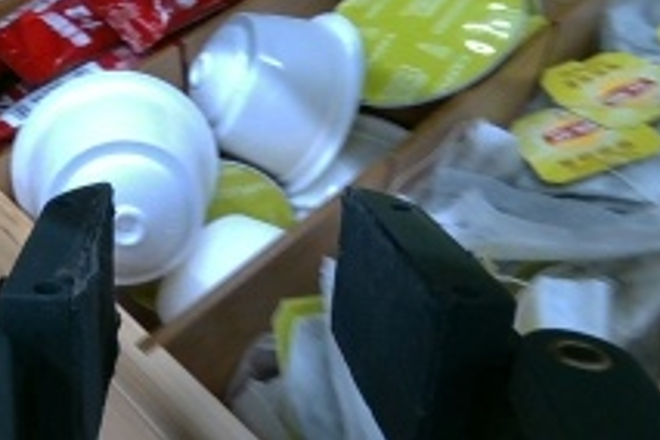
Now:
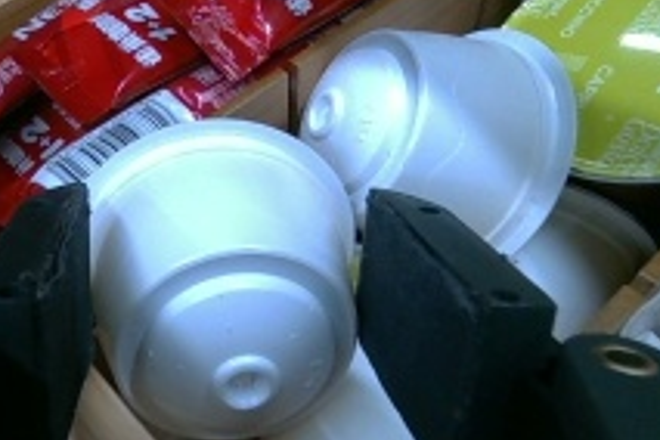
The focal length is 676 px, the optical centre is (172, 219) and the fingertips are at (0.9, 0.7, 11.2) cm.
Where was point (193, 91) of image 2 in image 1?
[112, 61]
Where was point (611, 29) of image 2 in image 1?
[396, 10]
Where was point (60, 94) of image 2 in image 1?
[18, 66]
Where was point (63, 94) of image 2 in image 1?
[21, 66]
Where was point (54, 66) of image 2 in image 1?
[15, 47]
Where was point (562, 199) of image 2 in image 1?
[356, 123]
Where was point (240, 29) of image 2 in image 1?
[144, 18]
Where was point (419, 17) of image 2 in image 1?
[277, 7]
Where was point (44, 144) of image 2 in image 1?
[8, 104]
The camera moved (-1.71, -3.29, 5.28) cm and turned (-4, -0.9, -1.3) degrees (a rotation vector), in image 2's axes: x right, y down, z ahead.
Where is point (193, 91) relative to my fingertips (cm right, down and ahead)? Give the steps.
In image 1: (112, 61)
Lens distortion: small
With the camera's turn undone = (112, 61) rotated by (4, 0.9, 1.3) degrees = (126, 9)
Disparity in y = 9 − 91 = -82 px
Pixels from centre = 9 − 219 = -210 px
Depth = (focal length × move down − pixels from centre × move ahead) / disparity = (676 × (-3.29) − (-210) × 5.28) / (-82) = (-2224.04 − (-1108.8)) / (-82) = -1115.24 / (-82) = 13.6 cm
Right of the camera = (x − centre x) × depth / focal length = (193 − 172) × 13.6 / 676 = 0.4 cm
Down from the camera = (y − centre y) × depth / focal length = (91 − 219) × 13.6 / 676 = -2.6 cm
From the fingertips = (right, down, depth) − fingertips = (0.4, -2.6, 13.6) − (0.9, 0.7, 11.2) = (-0.5, -3.3, 2.4) cm
Between the fingers? no
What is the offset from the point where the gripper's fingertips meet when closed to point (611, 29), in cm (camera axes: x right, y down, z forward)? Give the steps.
In image 1: (396, 10)
Lens distortion: small
With the camera's turn undone = (396, 10) rotated by (4, 0.9, 1.3) degrees = (419, -39)
Disparity in x = 419 − 611 = -192 px
Pixels from centre = 419 − 172 = 247 px
Depth = (focal length × move right − pixels from centre × move ahead) / disparity = (676 × (-1.71) − 247 × 5.28) / (-192) = (-1155.96 − 1304.16) / (-192) = -2460.12 / (-192) = 12.8 cm
Right of the camera = (x − centre x) × depth / focal length = (611 − 172) × 12.8 / 676 = 8.3 cm
Down from the camera = (y − centre y) × depth / focal length = (29 − 219) × 12.8 / 676 = -3.6 cm
From the fingertips = (right, down, depth) − fingertips = (8.3, -3.6, 12.8) − (0.9, 0.7, 11.2) = (7.4, -4.3, 1.6) cm
Between the fingers? no
